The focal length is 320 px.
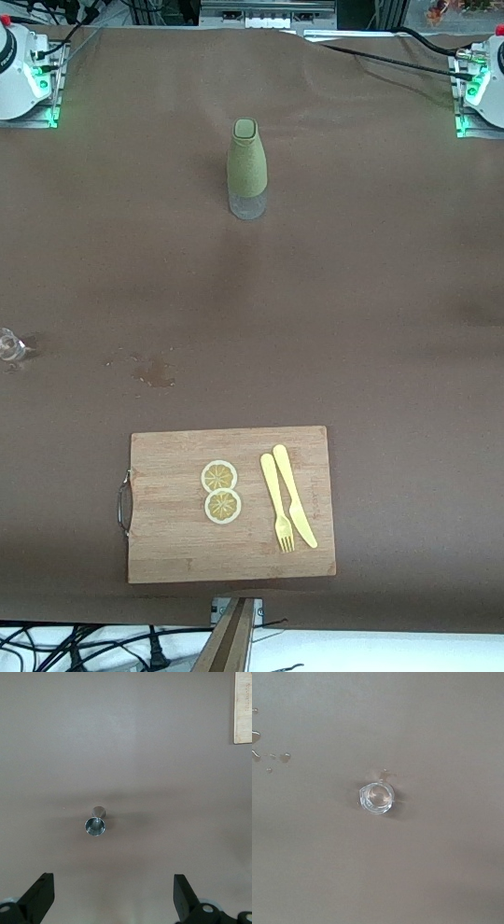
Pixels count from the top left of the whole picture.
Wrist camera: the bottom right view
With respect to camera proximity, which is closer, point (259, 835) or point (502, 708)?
point (502, 708)

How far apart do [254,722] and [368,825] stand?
0.251 meters

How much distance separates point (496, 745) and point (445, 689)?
0.403 ft

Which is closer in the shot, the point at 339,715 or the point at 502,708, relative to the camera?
the point at 502,708

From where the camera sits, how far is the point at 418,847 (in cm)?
56.2

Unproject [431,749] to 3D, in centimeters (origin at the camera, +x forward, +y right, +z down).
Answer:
(53.6, 8.8, -8.1)

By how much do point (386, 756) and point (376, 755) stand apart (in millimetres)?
17

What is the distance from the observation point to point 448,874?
561mm

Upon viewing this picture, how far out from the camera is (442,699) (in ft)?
1.714

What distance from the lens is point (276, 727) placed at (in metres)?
0.570

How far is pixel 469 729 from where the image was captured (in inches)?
20.55

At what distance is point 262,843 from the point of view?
60.4 centimetres

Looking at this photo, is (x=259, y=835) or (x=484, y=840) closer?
(x=484, y=840)

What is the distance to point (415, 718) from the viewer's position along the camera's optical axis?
0.533 metres

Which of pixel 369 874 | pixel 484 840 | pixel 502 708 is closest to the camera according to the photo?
pixel 502 708

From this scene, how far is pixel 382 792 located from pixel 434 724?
14.1cm

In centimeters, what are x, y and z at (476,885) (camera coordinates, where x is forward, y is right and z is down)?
(55.5, 17.8, 15.7)

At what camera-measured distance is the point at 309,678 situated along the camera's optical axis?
0.550 metres

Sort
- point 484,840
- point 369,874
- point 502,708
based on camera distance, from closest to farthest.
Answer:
point 502,708 < point 484,840 < point 369,874

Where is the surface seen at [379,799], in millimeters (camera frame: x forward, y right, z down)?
(561, 3, 4)

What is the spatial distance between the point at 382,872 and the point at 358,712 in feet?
0.908

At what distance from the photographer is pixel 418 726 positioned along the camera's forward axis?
0.534 m

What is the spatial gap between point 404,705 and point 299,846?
30.3 cm
